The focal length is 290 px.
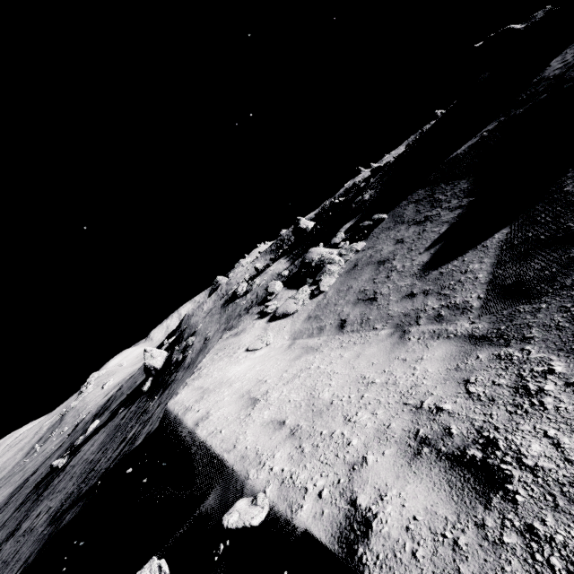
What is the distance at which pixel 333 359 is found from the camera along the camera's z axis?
19.7 feet

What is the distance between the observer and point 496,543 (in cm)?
167

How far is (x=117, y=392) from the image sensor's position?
70.6 metres

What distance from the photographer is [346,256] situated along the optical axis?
12.4 metres

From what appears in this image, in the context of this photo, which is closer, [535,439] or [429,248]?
[535,439]

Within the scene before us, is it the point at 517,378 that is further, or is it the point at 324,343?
the point at 324,343

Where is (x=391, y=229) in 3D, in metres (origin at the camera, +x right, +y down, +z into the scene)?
(4.28, -2.37, 11.77)

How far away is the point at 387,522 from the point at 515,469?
99cm

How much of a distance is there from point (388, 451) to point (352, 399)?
50.4 inches

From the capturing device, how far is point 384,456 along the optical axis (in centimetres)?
281

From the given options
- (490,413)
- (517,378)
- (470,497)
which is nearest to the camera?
(470,497)

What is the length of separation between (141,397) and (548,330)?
40568 millimetres

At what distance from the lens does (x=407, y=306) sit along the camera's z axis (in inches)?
250

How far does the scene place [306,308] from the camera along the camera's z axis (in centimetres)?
1093

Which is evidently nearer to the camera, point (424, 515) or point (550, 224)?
point (424, 515)

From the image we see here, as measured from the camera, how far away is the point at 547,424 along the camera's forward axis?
2221mm

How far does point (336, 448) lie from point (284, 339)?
6.67 m

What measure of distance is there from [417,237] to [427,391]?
6829 millimetres

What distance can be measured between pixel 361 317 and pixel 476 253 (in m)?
2.90

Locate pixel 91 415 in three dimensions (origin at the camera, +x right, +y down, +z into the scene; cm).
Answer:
(-4746, 3117, 6950)

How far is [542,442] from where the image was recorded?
2107mm

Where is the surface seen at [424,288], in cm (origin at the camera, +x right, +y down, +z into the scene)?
(310, 3, 645)

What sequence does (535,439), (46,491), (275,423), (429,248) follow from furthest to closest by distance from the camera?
(46,491) → (429,248) → (275,423) → (535,439)
